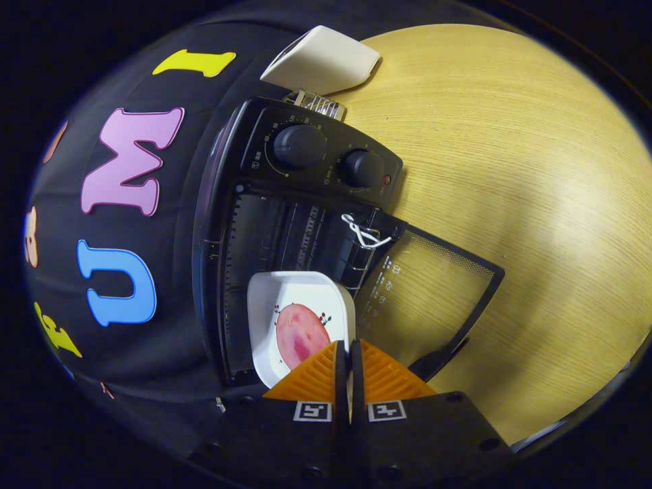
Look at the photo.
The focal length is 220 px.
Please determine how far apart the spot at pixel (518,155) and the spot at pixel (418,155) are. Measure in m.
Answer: ~0.120 metres.
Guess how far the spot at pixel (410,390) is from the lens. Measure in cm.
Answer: ~7.3 centimetres.
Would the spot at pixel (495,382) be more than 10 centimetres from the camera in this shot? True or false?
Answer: True.
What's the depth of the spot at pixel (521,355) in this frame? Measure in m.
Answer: ~0.126 metres.
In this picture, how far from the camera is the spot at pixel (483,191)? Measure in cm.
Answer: ~17.3 centimetres.
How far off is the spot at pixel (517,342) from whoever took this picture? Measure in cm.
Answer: ~13.4 centimetres.
